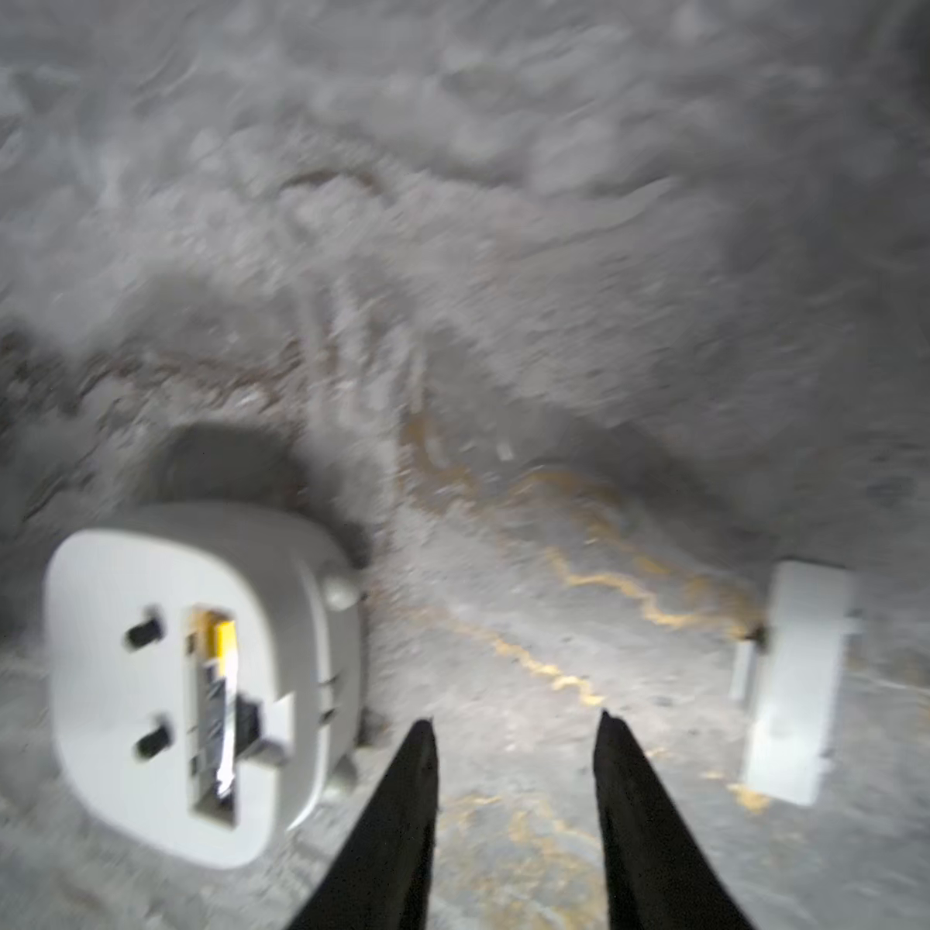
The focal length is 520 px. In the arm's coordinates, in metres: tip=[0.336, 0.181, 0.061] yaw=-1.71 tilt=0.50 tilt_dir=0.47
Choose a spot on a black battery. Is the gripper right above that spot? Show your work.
Black battery: pixel (218, 707)
Where the gripper would land: (583, 636)
Error right in the picture ≈ -0.097 m
Error up in the picture ≈ -0.019 m
Picture right, in the arm's axes = (cos(yaw), sin(yaw)) = (cos(-1.71), sin(-1.71)) = (-0.139, -0.990)
Picture up, in the arm's axes = (-sin(yaw), cos(yaw)) = (0.990, -0.139)
Move = error right × picture right + error up × picture up = -0.097 × (-0.139, -0.990) + (-0.019) × (0.990, -0.139) = (-0.005, 0.099) m
Goal = tip + move = (0.336, 0.181) + (-0.005, 0.099) = (0.331, 0.280) m
Distance to move = √((-0.005)² + 0.099²) = 0.099 m
Lined up (within 0.02 m)? 0.099 ≥ 0.02, so no
